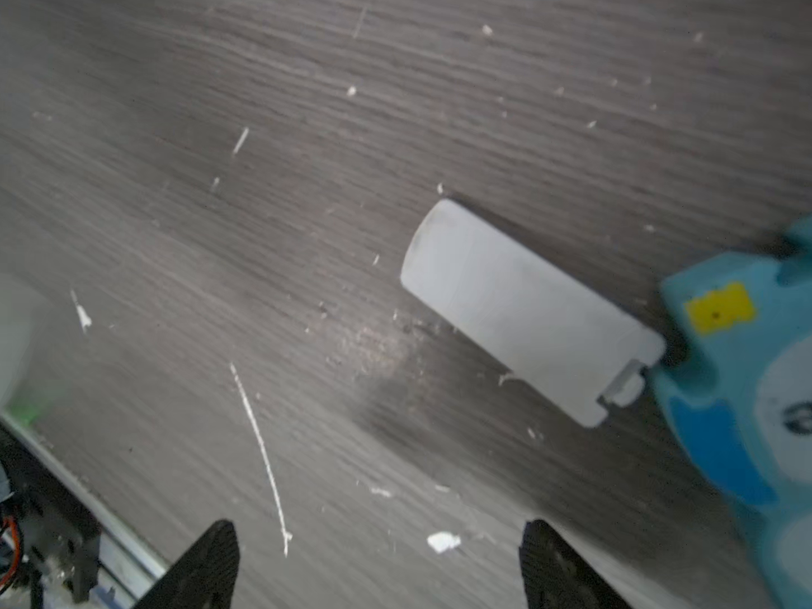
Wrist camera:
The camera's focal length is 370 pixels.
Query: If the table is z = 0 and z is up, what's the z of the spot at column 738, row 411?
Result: Approximately 0.7 inches.
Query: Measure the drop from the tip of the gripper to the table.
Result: Approximately 1.2 inches.
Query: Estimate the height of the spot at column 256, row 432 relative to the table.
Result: Approximately 0.0 inches.
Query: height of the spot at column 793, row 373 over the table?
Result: Approximately 0.7 inches.
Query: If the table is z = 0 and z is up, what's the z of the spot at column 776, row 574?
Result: Approximately 0.7 inches.
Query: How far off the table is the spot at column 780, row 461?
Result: Approximately 0.7 inches.
